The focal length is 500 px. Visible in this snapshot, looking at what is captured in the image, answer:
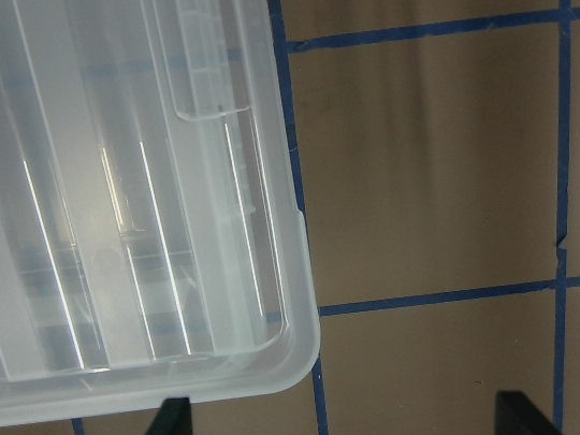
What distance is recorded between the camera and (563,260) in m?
0.464

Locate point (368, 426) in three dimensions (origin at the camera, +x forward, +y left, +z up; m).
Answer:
(0.510, -0.081, -0.216)

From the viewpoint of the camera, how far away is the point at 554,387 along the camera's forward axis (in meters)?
0.498

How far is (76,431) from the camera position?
20.12 inches

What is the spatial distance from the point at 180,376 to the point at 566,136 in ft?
1.238

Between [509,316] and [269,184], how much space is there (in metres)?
0.318

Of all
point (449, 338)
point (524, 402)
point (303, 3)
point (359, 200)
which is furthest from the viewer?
point (449, 338)

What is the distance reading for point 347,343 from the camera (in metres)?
0.486

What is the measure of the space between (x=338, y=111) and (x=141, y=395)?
27.2 cm

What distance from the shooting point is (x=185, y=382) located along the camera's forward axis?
0.307 metres

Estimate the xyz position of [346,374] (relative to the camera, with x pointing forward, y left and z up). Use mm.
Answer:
(494, -56, -156)

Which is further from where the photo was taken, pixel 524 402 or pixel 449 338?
pixel 449 338

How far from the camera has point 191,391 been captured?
304 millimetres

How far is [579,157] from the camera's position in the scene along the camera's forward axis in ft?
1.446

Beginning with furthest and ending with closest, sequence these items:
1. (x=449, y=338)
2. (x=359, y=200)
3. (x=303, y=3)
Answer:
1. (x=449, y=338)
2. (x=359, y=200)
3. (x=303, y=3)

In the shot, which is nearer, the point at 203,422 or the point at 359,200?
the point at 359,200

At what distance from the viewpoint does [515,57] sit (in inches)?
16.57

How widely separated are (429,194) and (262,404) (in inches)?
10.45

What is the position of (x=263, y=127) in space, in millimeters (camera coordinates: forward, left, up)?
(282, 15, 51)

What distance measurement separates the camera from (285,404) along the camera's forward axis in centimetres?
50.3

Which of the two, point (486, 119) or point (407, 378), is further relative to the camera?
point (407, 378)

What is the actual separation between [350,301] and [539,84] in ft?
0.837

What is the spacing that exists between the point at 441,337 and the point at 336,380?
0.113 meters
